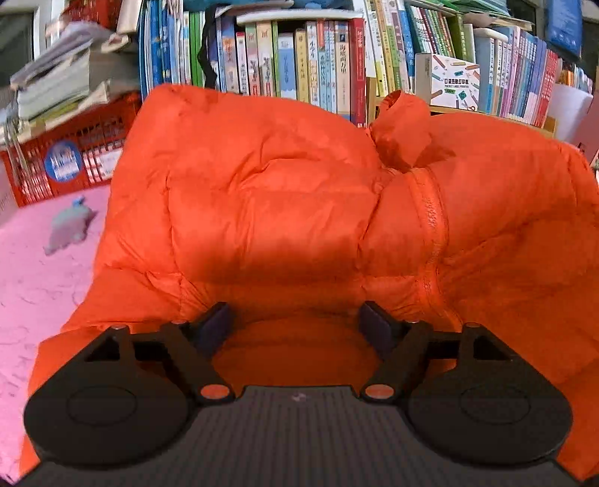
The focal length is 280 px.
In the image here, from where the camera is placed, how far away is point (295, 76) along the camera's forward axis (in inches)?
15.85

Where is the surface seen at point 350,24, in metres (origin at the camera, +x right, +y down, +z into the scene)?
(0.080, -0.339, 0.333)

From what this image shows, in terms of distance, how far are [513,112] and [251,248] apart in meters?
0.640

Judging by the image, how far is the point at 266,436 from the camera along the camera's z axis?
4.6cm

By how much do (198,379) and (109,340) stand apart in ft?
0.132

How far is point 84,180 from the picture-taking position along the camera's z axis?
14.69 inches

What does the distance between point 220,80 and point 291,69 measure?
0.116 m

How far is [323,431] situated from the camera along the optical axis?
0.048 meters

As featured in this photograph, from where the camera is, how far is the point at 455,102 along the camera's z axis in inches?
15.25

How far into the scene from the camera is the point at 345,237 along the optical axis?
0.134m

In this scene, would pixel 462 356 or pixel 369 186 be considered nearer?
pixel 462 356

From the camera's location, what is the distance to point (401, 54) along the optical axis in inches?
15.60

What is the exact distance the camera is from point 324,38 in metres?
0.356

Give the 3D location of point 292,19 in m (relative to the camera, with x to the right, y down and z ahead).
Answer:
(-0.009, -0.346, 0.333)

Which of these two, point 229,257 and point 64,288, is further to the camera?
point 64,288

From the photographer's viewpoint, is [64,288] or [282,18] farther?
[282,18]

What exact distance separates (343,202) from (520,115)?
619 millimetres

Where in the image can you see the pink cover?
[34, 270]

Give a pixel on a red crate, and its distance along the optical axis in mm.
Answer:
[71, 157], 348 mm
